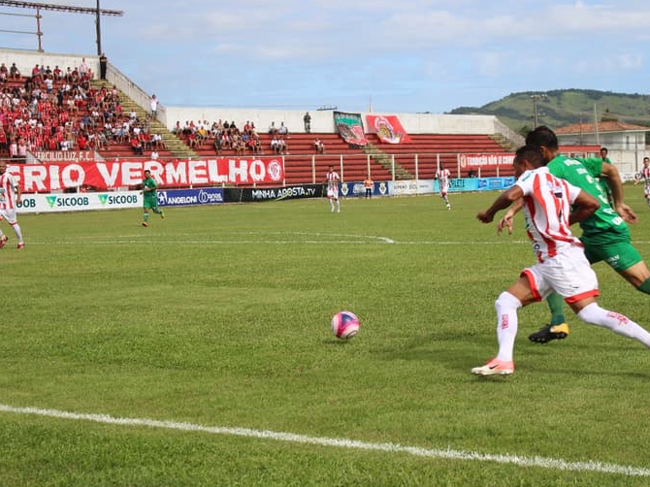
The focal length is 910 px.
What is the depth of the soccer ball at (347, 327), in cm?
882.8
